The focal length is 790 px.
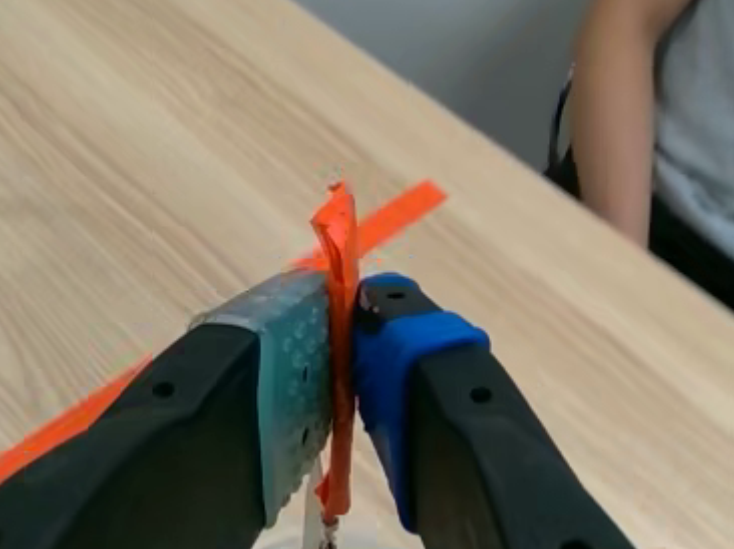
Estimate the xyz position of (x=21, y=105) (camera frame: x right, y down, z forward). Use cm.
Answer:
(-20.6, -10.1, 48.4)

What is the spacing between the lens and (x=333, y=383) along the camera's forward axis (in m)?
0.128

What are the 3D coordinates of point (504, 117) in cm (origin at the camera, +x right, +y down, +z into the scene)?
(18.7, -21.4, 106.2)

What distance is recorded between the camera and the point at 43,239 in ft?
1.387

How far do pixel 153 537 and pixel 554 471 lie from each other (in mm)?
41

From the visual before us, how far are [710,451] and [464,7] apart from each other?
26.98 inches

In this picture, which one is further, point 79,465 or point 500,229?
point 500,229

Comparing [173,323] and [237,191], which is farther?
[237,191]

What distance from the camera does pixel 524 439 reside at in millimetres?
80

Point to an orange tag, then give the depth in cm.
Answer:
(337, 239), 12.1 cm

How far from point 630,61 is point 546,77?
29.8 cm

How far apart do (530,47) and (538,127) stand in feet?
0.431

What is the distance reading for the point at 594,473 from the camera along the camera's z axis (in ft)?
1.227

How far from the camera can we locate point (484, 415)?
3.34 inches

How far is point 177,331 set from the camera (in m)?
0.396

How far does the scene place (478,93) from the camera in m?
1.032

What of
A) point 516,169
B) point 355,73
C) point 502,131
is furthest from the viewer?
point 502,131

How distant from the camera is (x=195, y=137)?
0.486 metres
